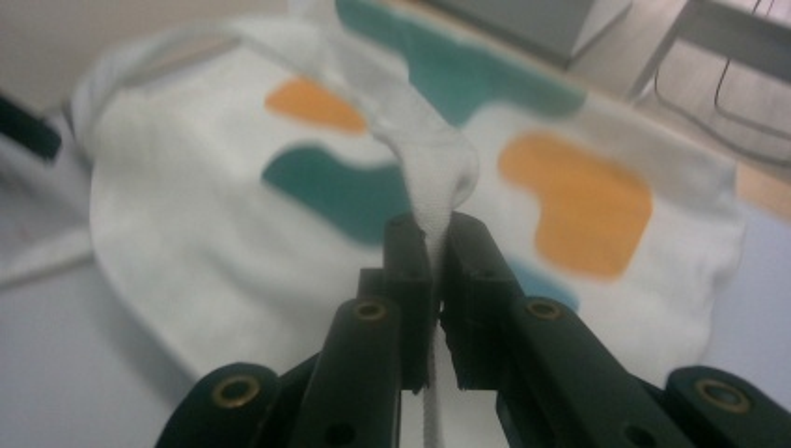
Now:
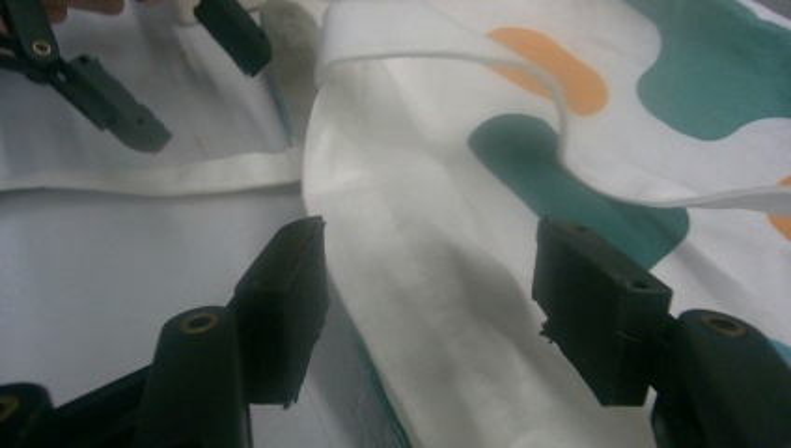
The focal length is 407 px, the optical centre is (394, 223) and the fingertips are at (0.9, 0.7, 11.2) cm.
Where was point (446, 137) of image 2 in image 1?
[240, 175]
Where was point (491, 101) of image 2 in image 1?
[282, 138]
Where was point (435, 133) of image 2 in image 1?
[228, 174]
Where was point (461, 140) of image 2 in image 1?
[255, 175]
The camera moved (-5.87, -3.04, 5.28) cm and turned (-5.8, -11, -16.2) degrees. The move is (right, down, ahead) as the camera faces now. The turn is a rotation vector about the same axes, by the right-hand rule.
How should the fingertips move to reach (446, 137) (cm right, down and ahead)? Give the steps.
Match in image 1: (240, 175)
Lens distortion: small
With the camera's turn undone = (240, 175) rotated by (5.8, 11, 16.2) degrees = (345, 107)
Shift in x = 345 - 446 = -101 px
Pixels from centre = 345 - 394 = -49 px
Depth = (focal length * move right - pixels from centre * move ahead) / shift = (407 * (-5.87) - (-49) * 5.28) / (-101) = (-2389.09 - (-258.72)) / (-101) = -2130.37 / (-101) = 21.1 cm
Right of the camera = (x - centre x) * depth / focal length = (446 - 394) * 21.1 / 407 = 2.7 cm
Down from the camera = (y - centre y) * depth / focal length = (137 - 223) * 21.1 / 407 = -4.5 cm
Offset = (right, down, depth) - fingertips = (2.7, -4.5, 21.1) - (0.9, 0.7, 11.2) = (1.8, -5.2, 9.9) cm
Between the fingers? no
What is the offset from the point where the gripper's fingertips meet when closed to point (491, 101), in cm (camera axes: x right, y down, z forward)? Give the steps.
Match in image 1: (282, 138)
Lens distortion: small
With the camera's turn undone = (282, 138) rotated by (5.8, 11, 16.2) degrees = (393, 80)
Shift in x = 393 - 491 = -98 px
Pixels from centre = 393 - 394 = -1 px
Depth = (focal length * move right - pixels from centre * move ahead) / shift = (407 * (-5.87) - (-1) * 5.28) / (-98) = (-2389.09 - (-5.28)) / (-98) = -2383.81 / (-98) = 24.3 cm
Right of the camera = (x - centre x) * depth / focal length = (491 - 394) * 24.3 / 407 = 5.8 cm
Down from the camera = (y - centre y) * depth / focal length = (101 - 223) * 24.3 / 407 = -7.3 cm
Offset = (right, down, depth) - fingertips = (5.8, -7.3, 24.3) - (0.9, 0.7, 11.2) = (4.9, -8.0, 13.1) cm
Between the fingers? no
